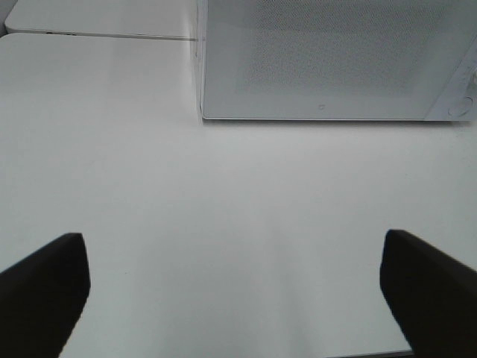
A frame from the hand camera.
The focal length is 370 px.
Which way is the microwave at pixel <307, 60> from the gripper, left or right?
right
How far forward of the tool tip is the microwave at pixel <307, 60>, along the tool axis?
around 0.363 metres
